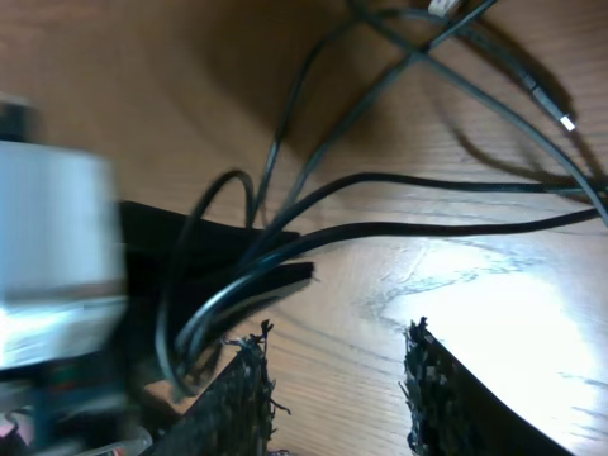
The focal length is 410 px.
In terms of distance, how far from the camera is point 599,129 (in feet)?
0.569

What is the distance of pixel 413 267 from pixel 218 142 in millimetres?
163

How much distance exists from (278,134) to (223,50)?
0.225ft

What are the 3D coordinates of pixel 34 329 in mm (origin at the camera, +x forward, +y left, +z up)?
(100, 64, -24)

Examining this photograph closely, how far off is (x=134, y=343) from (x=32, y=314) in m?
0.055

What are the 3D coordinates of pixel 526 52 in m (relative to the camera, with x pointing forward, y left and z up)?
(0.181, -0.102, 0.080)

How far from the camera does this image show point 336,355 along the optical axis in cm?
29.0

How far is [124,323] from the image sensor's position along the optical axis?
141 millimetres

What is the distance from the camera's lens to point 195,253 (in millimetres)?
165

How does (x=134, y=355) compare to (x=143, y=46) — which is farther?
(x=143, y=46)

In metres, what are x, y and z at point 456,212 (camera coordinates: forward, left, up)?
(0.218, -0.083, 0.009)

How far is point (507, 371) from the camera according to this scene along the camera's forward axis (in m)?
0.224

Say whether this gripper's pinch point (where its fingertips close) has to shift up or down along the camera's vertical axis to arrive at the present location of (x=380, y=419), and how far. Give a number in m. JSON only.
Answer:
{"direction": "down", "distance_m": 0.099}

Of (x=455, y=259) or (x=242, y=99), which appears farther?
(x=242, y=99)

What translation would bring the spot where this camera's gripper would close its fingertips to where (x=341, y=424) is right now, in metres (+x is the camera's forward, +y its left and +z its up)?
(0.210, -0.024, -0.112)

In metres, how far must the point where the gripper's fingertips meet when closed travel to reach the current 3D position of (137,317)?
0.080

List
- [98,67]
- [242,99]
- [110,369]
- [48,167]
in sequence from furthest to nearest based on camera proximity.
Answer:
[98,67]
[242,99]
[110,369]
[48,167]

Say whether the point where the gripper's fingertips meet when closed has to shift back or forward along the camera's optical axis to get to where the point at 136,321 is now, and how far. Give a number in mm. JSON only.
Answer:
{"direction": "forward", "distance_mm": 50}

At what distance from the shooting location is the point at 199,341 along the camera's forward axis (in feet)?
0.511

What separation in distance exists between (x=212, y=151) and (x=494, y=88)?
19.4cm

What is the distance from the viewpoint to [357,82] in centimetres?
22.9

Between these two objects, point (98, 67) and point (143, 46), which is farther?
point (98, 67)

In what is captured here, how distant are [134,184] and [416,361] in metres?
0.336

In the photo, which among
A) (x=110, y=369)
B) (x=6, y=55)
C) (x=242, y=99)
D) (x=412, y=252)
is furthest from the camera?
(x=6, y=55)

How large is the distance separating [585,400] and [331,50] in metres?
0.234

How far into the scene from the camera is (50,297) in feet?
0.290

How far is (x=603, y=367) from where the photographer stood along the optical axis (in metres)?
0.197
